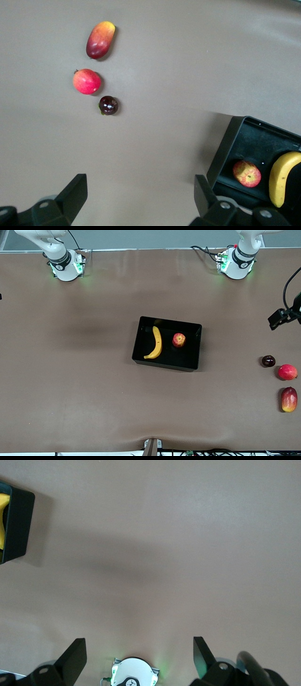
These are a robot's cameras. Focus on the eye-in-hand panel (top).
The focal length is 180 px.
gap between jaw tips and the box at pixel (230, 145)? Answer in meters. Approx. 0.400 meters
